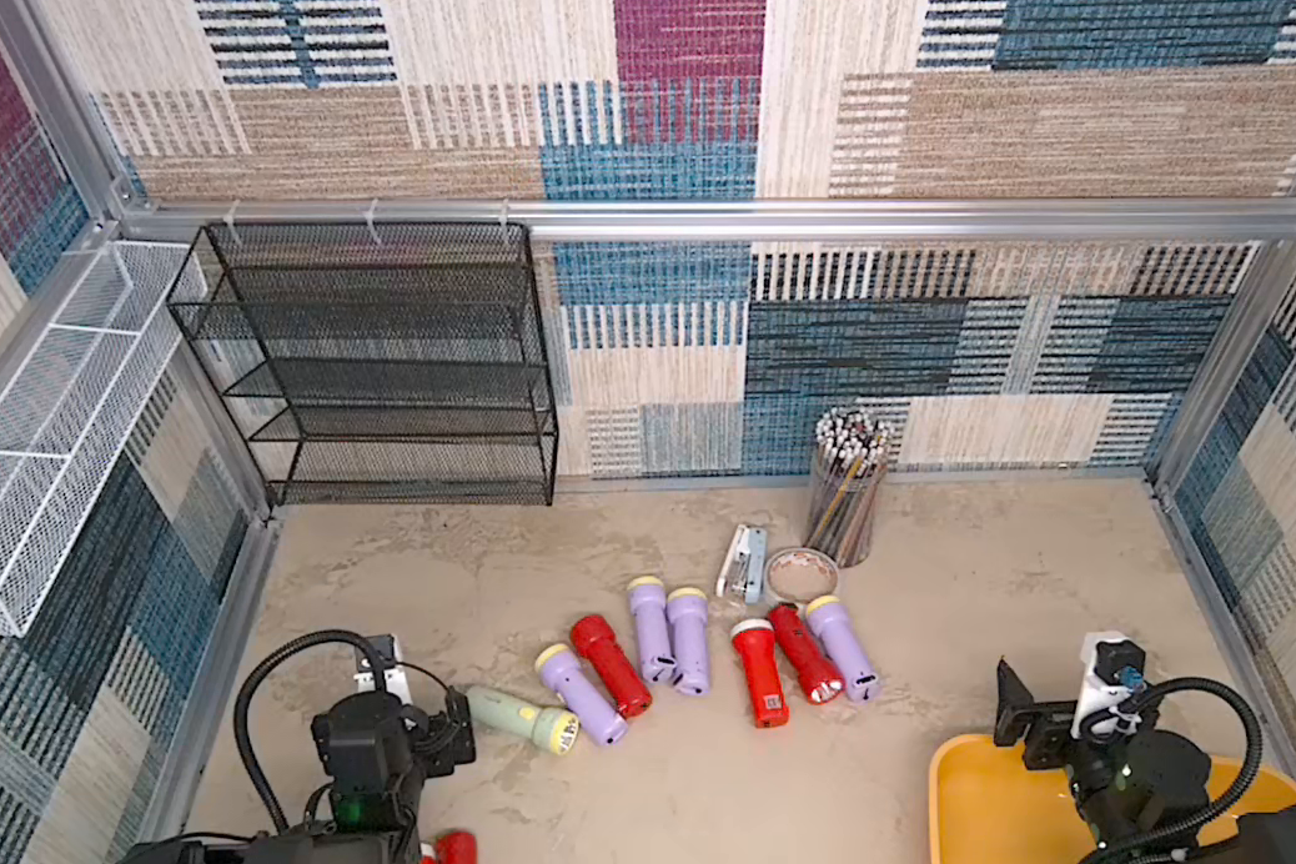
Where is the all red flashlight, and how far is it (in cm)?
(589, 634), 104.9 cm
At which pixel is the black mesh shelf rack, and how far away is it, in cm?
(358, 362), 111.3 cm
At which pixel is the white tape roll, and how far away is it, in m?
(797, 573), 1.128 m
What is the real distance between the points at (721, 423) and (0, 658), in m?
0.79
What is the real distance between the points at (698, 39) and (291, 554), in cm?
75.6
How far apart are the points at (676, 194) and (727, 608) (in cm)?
45.1
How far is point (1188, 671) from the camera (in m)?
1.05
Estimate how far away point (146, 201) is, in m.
0.94
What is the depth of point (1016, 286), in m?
1.06
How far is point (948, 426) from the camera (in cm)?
120.8
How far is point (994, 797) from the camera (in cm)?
95.5
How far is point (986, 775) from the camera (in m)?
0.94
